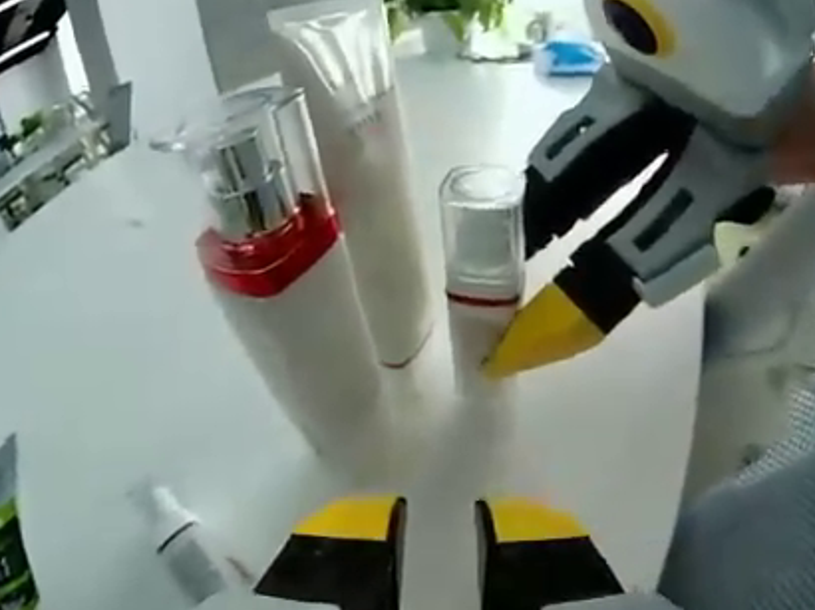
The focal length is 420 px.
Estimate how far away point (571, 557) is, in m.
0.07
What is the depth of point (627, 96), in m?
0.14
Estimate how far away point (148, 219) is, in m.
0.44
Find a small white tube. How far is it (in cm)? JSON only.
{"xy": [480, 195], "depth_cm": 13.3}
